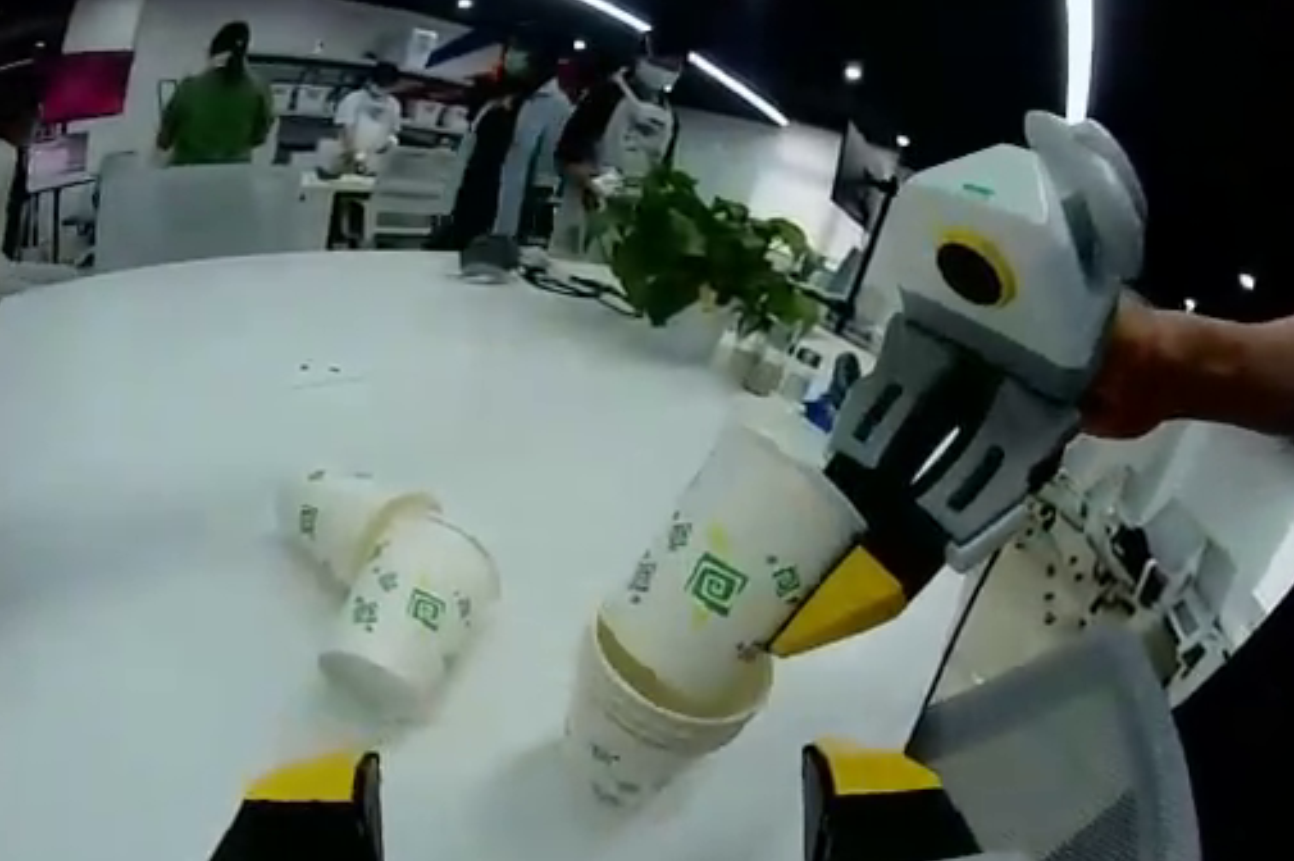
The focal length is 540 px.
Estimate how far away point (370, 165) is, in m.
2.83
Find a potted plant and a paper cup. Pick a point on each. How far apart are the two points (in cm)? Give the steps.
Potted plant: at (703, 265), depth: about 74.4 cm
Paper cup: at (759, 529), depth: about 16.7 cm
Offset across the image: about 38.3 cm
Depth offset = 74.4 - 16.7 = 57.7 cm
Straight-line distance = sqrt(offset across the image^2 + depth offset^2) = sqrt(38.3^2 + 57.7^2) = 69.3 cm
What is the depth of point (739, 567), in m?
0.17
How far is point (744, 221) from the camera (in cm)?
75.1
